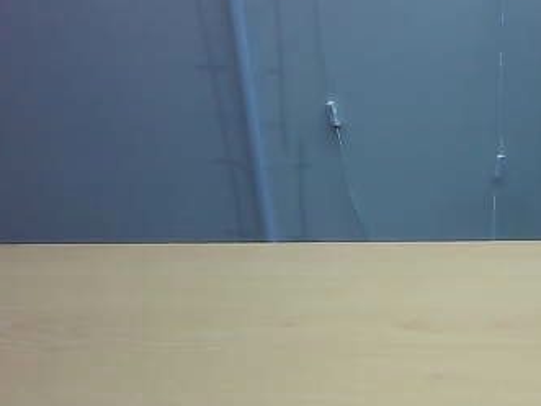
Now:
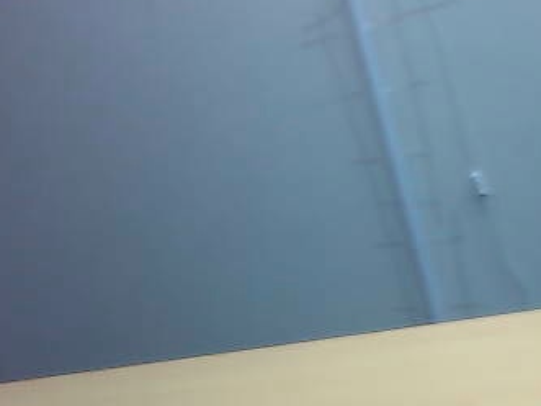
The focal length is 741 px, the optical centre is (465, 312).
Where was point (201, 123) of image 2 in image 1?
out of view
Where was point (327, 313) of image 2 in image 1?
[151, 226]
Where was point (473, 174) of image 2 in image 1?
[329, 102]
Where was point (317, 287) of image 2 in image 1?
[142, 196]
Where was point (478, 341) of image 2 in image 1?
[315, 265]
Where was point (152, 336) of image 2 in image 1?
out of view
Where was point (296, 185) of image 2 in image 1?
[129, 80]
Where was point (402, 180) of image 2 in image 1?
[251, 96]
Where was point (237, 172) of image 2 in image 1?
[60, 54]
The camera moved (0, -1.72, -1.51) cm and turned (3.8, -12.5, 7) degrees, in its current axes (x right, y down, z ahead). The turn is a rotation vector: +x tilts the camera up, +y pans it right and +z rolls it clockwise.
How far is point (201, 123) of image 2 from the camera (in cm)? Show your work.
Match in image 1: out of view, so can't triangulate
Estimated depth: about 199.2 cm
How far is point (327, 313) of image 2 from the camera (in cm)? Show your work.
Match in image 1: (151, 226)
Lens distortion: small
Corrected for the turn = (151, 226) rotated by (-3.8, 12.5, -7) degrees = (324, 306)
Parallax in y = 306 - 313 = -7 px, too small to triangulate
Estimated depth: about 219.6 cm
